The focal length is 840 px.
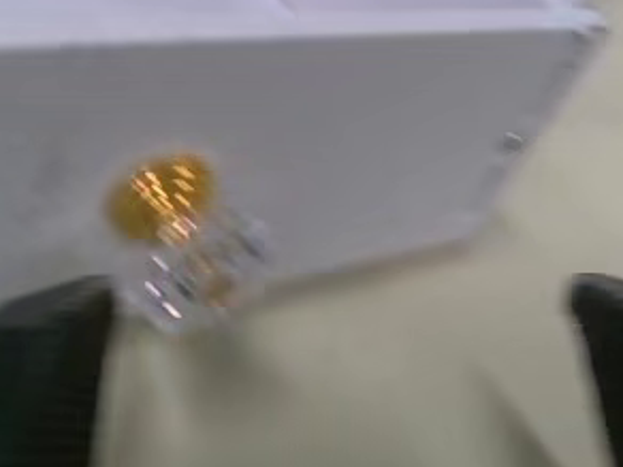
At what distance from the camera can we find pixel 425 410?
13.4 cm

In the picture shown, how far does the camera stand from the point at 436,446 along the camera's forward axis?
129mm

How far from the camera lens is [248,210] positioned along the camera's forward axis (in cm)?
12.1

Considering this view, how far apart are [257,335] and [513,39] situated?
0.060 m

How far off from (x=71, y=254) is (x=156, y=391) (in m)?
0.025

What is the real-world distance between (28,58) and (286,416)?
0.066m

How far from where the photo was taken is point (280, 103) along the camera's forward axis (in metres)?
0.108

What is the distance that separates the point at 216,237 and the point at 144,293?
13 mm

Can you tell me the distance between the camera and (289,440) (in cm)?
12.1

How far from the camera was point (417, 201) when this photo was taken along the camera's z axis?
0.478ft

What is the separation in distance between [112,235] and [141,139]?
0.014 meters

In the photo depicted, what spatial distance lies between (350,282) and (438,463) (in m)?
0.036

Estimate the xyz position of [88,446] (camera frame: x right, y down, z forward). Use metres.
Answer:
(-0.023, 0.022, 0.084)

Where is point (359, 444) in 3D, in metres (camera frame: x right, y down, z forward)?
(0.007, 0.031, 0.125)

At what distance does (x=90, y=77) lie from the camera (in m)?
0.089

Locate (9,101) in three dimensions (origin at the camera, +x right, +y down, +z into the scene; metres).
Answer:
(-0.031, -0.014, 0.085)

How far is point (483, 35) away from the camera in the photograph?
4.72 inches

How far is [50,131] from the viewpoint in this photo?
91 mm
